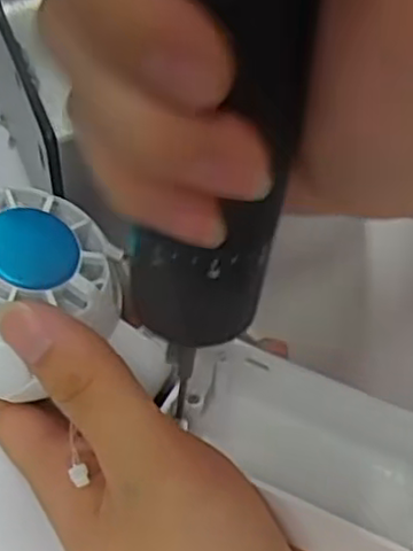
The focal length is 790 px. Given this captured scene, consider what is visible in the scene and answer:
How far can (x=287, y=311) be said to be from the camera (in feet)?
0.969

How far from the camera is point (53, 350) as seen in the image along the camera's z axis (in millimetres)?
203

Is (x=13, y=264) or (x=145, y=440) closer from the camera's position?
(x=145, y=440)

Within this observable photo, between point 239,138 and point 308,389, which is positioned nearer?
point 239,138

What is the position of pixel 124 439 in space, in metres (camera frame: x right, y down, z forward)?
(-0.021, 0.041, 0.196)

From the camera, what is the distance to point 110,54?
0.463 ft

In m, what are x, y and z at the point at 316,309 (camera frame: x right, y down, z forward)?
(0.041, 0.013, 0.297)

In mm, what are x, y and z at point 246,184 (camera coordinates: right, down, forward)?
(7, -17, 151)

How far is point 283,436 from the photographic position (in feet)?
0.797

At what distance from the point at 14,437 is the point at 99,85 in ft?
0.435

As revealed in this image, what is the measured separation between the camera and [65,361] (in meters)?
0.202

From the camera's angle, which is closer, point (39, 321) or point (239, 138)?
point (239, 138)

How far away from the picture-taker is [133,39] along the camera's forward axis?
0.450 ft

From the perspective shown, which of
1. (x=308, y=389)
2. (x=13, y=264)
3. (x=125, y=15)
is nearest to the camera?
(x=125, y=15)

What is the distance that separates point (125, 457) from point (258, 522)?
0.121ft

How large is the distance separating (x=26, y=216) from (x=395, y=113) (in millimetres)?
120

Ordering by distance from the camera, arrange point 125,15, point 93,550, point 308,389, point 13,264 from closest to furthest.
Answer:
point 125,15 < point 93,550 < point 13,264 < point 308,389

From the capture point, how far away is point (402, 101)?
0.142m

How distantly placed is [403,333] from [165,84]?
7.23 inches

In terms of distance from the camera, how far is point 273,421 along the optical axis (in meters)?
0.244

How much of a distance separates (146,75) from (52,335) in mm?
86

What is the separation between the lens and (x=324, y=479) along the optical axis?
9.41 inches
